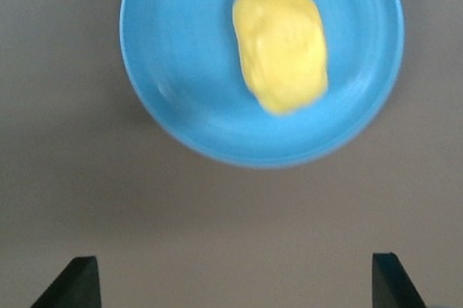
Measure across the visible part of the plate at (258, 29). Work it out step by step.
Real size ≈ 19.5 cm
Edges: (120, 29), (403, 29)
Size in pixels = 403 - 120 = 283 px
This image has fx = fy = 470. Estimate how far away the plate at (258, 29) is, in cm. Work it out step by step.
Distance from the camera = focal length × real size / size in pixels = 470 × 19.5 / 283 = 32.4 cm
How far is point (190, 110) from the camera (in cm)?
35.5
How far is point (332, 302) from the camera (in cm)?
43.8
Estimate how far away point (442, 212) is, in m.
0.393
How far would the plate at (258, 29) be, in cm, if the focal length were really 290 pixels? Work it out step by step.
Distance from the camera = focal length × real size / size in pixels = 290 × 19.5 / 283 = 20.0 cm
